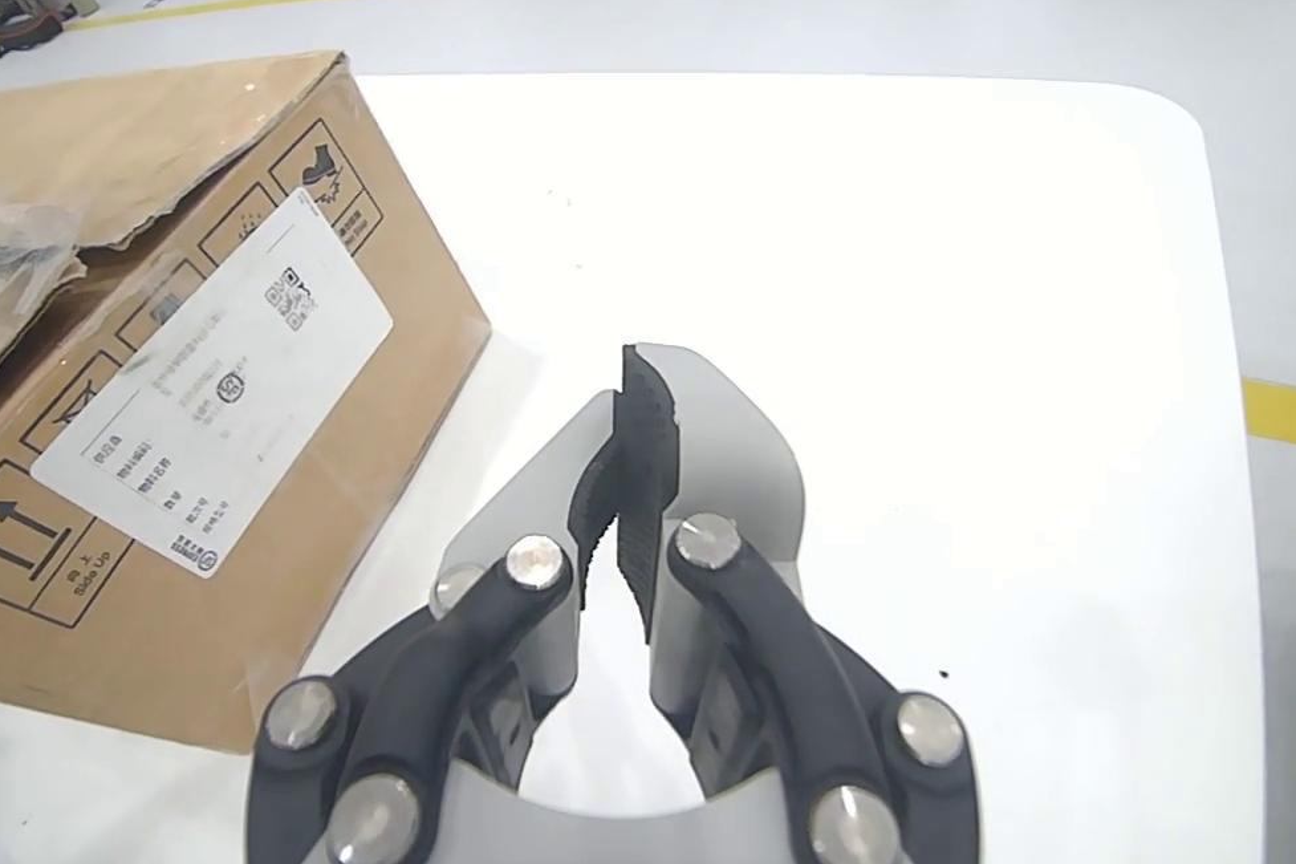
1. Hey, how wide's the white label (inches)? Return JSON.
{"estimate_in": 2.7}
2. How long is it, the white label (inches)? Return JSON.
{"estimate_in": 5.0}
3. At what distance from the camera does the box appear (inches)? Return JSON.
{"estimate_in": 7.9}
